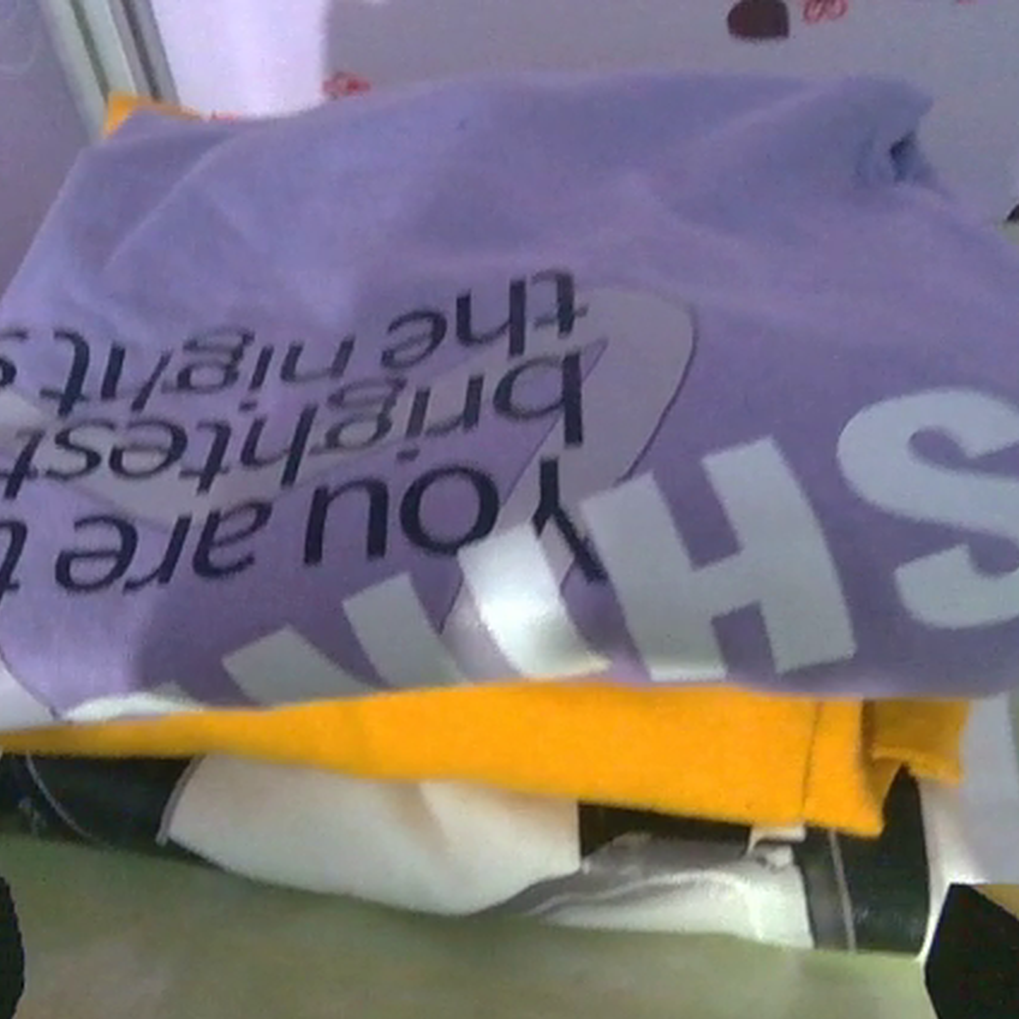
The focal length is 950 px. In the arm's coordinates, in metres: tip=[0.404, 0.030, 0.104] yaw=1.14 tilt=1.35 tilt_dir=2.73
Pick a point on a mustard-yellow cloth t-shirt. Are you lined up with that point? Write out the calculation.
Mustard-yellow cloth t-shirt: at (652, 734)
Where the gripper would land if lowered straight down: below the image
Error right in the image ≈ 0.025 m
Error up in the image ≈ 0.043 m
Image right, in the arm's axes = (cos(yaw), sin(yaw)) = (cos(1.14), sin(1.14)) = (0.418, 0.909)
Image up, in the arm's axes = (-sin(yaw), cos(yaw)) = (-0.909, 0.418)
Move = error right * image right + error up * image up = 0.025 * (0.418, 0.909) + 0.043 * (-0.909, 0.418) = (-0.029, 0.041) m
Target = tip + move = (0.404, 0.030) + (-0.029, 0.041) = (0.375, 0.071) m
Length of the move = sqrt((-0.029)^2 + 0.041^2) = 0.050 m
Lined up (within 0.02 m)? 0.050 >= 0.02, so no
